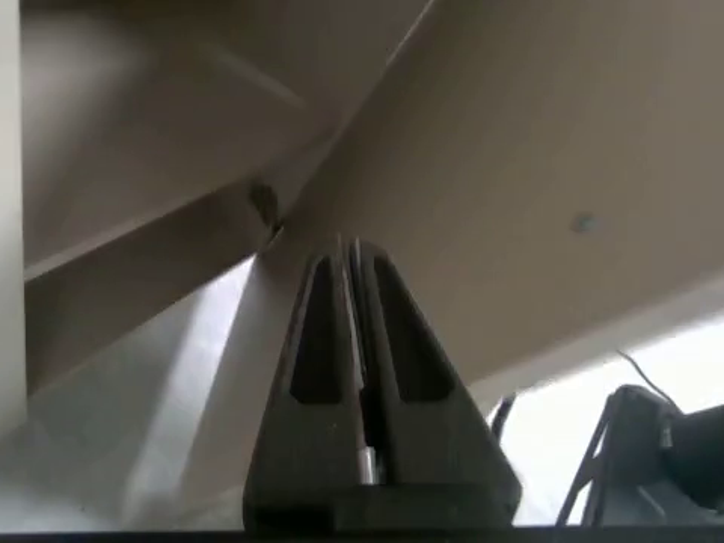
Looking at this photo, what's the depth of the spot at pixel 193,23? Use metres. 0.517 m.
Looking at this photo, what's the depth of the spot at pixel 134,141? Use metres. 0.393 m.
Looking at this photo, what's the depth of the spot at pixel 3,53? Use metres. 0.152 m.
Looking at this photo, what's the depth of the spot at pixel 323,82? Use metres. 0.536 m.
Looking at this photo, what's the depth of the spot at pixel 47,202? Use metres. 0.324 m.
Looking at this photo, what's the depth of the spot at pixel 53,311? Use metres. 0.545 m.
